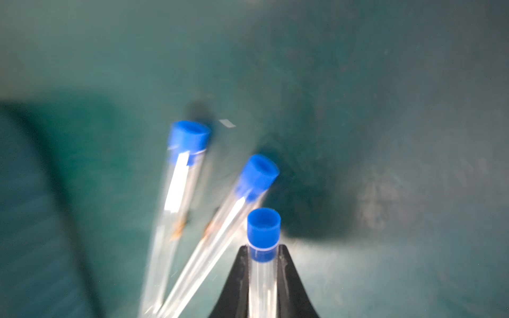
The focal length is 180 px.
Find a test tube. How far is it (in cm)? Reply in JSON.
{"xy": [260, 171], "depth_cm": 9.2}
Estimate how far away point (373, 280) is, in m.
0.102
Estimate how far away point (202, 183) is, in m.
0.113
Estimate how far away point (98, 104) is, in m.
0.117
